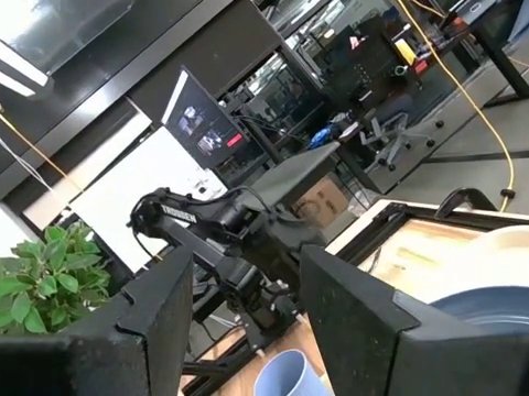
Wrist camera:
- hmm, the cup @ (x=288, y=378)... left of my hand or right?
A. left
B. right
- B. right
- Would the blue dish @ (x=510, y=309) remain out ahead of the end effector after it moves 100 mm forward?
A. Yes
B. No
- A. Yes
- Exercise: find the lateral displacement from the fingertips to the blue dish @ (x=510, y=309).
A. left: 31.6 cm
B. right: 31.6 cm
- B. right: 31.6 cm
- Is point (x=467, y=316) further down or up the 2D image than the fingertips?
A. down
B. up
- A. down
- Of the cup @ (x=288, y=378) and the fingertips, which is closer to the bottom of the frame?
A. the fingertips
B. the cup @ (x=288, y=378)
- B. the cup @ (x=288, y=378)
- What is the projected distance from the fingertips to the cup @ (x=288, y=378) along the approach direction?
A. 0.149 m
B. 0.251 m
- B. 0.251 m
